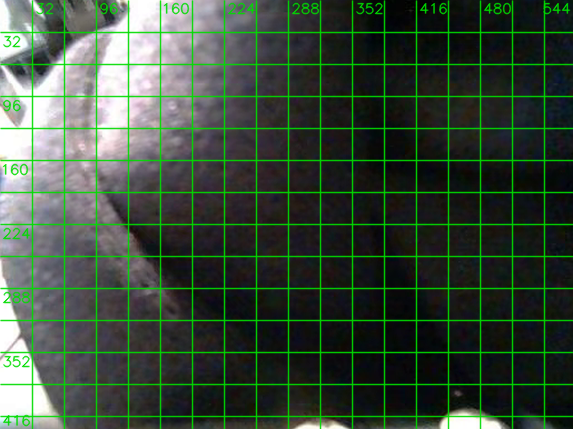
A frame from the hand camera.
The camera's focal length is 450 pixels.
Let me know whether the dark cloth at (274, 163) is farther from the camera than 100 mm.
No.
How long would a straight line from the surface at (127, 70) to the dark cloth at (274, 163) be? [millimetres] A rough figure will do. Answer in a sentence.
In the real scene, the surface at (127, 70) and the dark cloth at (274, 163) are separated by 30 mm, point to point.
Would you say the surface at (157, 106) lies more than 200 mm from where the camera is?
No.
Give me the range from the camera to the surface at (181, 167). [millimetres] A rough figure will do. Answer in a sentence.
The image puts the surface at (181, 167) at a depth of 66 mm.
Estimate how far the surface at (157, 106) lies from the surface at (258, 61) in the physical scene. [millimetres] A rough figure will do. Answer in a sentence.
The direct distance between the surface at (258, 61) and the surface at (157, 106) works out to 17 mm.
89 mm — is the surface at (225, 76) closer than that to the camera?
Yes.
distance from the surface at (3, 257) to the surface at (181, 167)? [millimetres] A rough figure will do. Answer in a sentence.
The Euclidean distance from the surface at (3, 257) to the surface at (181, 167) measures 36 mm.
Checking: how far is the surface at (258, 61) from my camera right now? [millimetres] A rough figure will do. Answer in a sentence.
The surface at (258, 61) lies at roughly 67 mm from the camera.
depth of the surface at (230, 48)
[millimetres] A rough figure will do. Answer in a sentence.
Looking through the camera, the surface at (230, 48) is about 67 mm away.
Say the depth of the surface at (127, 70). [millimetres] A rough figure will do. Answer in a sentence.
The surface at (127, 70) lies at roughly 72 mm from the camera.
